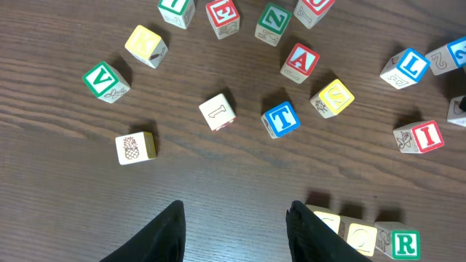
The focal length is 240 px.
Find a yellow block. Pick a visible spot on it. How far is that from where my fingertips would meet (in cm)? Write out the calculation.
Where the fingertips would meet: pixel (232, 215), depth ≈ 9.5 cm
Yellow block: pixel (143, 41), depth ≈ 25.6 cm
Forward = object depth - fingertip depth = 25.6 - 9.5 = 16.1 cm
Right of the fingertips ≈ -9.9 cm
Down from the fingertips ≈ -13.2 cm
Straight-line distance = sqrt(forward^2 + right^2 + down^2) = sqrt(16.1^2 + (-9.9)^2 + (-13.2)^2) = 23.1 cm
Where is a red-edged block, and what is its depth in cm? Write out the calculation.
Position in the image: (426, 132)
Edge pixels: (423, 124), (432, 149)
Apparent span = sqrt((432 - 423)^2 + (149 - 124)^2) = 27 px
Real span ≈ 2.9 cm
Depth = focal length * real span / apparent span = 240 * 2.9 / 27 = 25.8 cm
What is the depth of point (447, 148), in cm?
28.6
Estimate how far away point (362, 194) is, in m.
0.279
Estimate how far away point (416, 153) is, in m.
0.285
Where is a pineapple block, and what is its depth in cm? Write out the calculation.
Position in the image: (135, 144)
Edge pixels: (132, 134), (138, 162)
Apparent span = sqrt((138 - 132)^2 + (162 - 134)^2) = 29 px
Real span ≈ 3.0 cm
Depth = focal length * real span / apparent span = 240 * 3.0 / 29 = 24.8 cm
